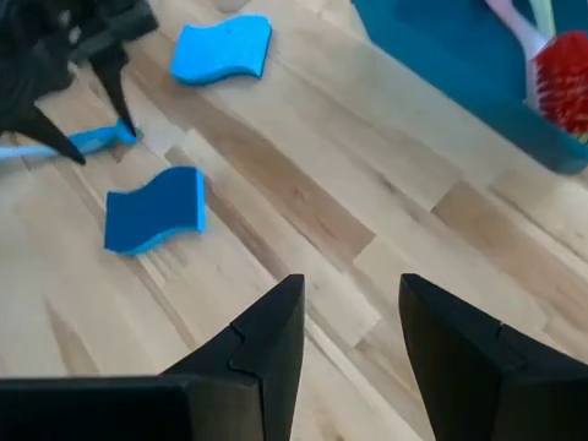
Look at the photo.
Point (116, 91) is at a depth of 33 centimetres.
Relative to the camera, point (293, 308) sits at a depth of 8 centimetres.
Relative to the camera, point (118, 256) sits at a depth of 42 centimetres.
